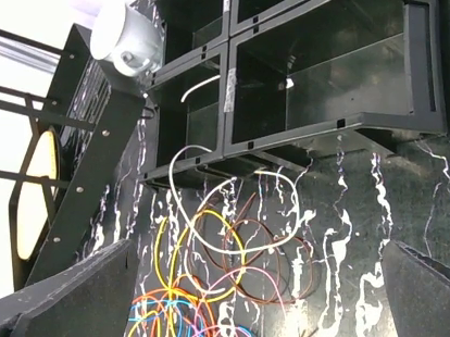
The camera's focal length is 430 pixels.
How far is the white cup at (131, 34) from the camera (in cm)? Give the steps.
Physical span ≈ 8.1 cm
Opposite edges: (114, 66), (143, 15)
Span in the image = √((143 − 114)² + (66 − 15)²) = 59 px
Depth = focal length × physical span ÷ span in the image = 430 × 8.1 ÷ 59 = 59.0 cm
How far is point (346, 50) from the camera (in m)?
0.407
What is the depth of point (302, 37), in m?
0.388
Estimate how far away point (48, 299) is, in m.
0.091
